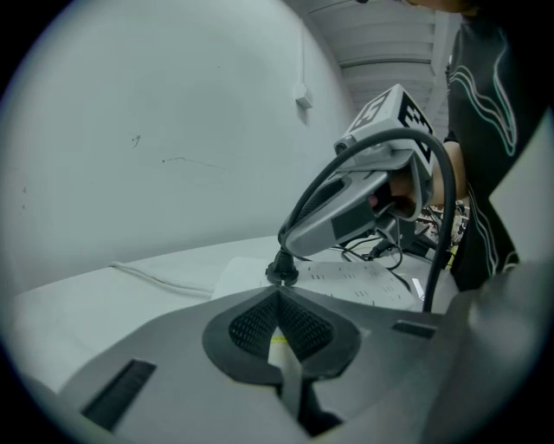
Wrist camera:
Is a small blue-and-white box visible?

No.

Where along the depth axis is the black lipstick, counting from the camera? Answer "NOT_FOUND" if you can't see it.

NOT_FOUND

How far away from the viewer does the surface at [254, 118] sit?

Roughly 32.5 centimetres.

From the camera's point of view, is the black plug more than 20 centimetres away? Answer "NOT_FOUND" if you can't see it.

No.

